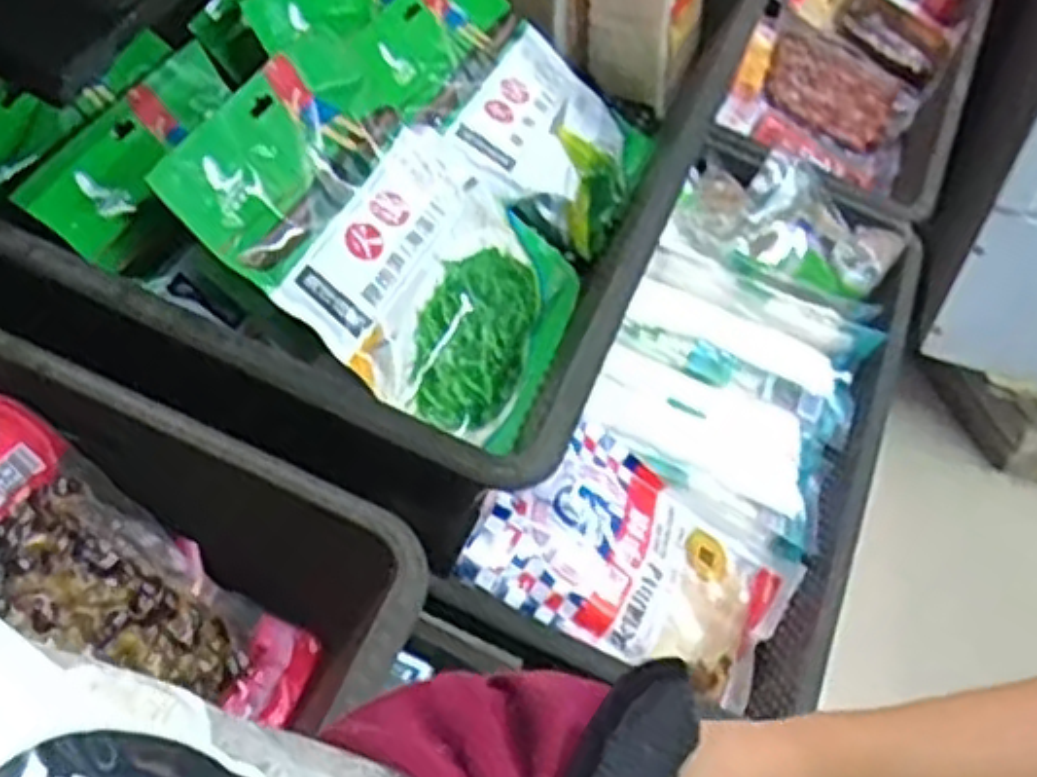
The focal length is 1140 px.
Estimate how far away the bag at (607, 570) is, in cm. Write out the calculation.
Edge pixels: (491, 494), (771, 635)
Real size ≈ 22.9 cm
Apparent size = √((771 - 491)² + (635 - 494)²) = 313 px
Distance = focal length · real size / apparent size = 1140 · 22.9 / 313 = 83.4 cm
